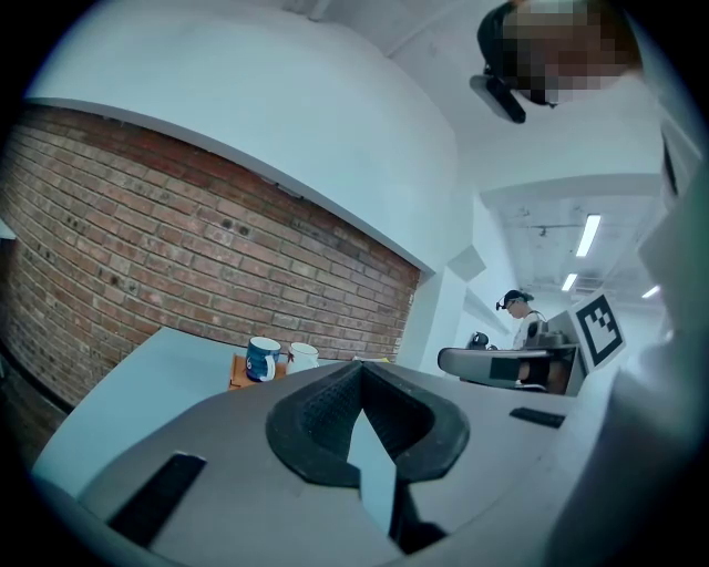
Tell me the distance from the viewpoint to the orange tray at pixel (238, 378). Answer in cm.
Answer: 29.0
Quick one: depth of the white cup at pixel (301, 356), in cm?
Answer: 36.8
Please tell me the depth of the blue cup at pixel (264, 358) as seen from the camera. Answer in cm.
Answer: 31.1
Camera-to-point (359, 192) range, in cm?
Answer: 66.6
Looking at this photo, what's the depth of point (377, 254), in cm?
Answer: 91.5
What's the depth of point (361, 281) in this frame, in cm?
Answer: 86.8
